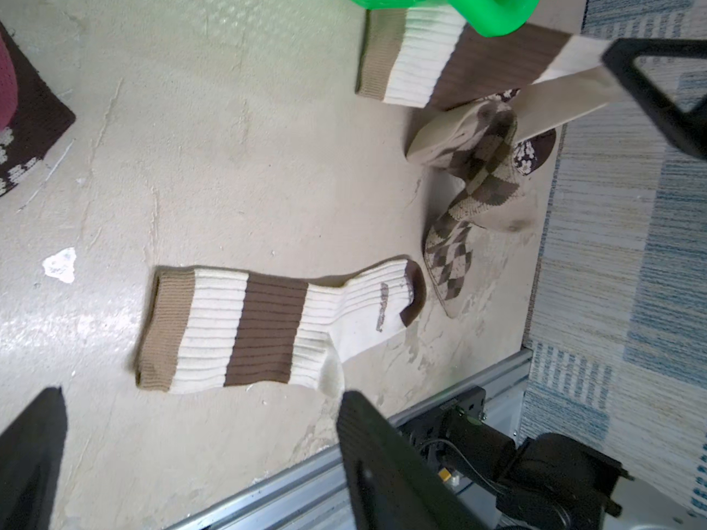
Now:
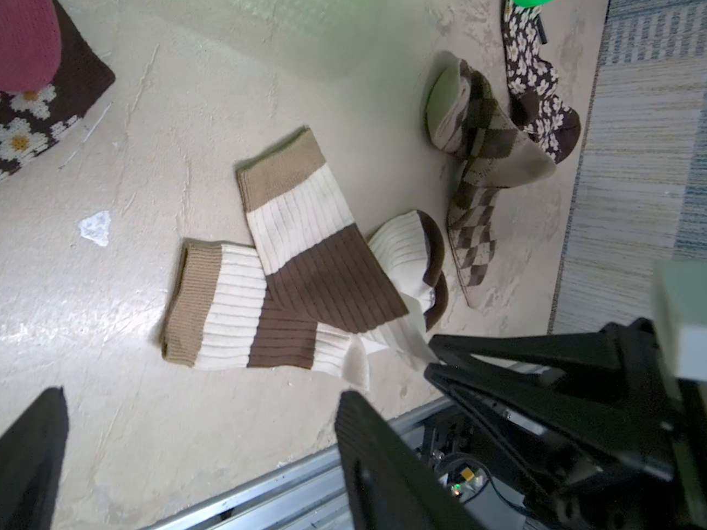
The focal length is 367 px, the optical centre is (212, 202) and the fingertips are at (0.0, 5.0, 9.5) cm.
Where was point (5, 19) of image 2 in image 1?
out of view
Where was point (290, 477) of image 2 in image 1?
[266, 492]
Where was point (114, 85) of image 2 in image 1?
[76, 124]
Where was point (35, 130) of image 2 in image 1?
out of view
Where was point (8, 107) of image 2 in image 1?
out of view
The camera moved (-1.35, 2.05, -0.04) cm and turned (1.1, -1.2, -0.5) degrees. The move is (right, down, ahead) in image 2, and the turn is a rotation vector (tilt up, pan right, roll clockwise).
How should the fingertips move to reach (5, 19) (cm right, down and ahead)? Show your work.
Same point in image 1: out of view, so can't triangulate
Depth by eye ≈ 13.6 cm
Right of the camera ≈ -7.7 cm
Down from the camera ≈ -6.4 cm
From the fingertips = (right, down, depth) − fingertips = (-7.7, -6.4, 13.6) − (0.0, 5.0, 9.5) = (-7.7, -11.4, 4.1) cm
Between the fingers? no
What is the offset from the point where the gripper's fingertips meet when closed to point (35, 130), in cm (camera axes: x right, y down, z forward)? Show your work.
Same point in image 1: out of view, so can't triangulate
Depth by eye ≈ 15.6 cm
Right of the camera ≈ -7.5 cm
Down from the camera ≈ -2.9 cm
From the fingertips = (right, down, depth) − fingertips = (-7.5, -2.9, 15.6) − (0.0, 5.0, 9.5) = (-7.5, -7.9, 6.1) cm
Between the fingers? no
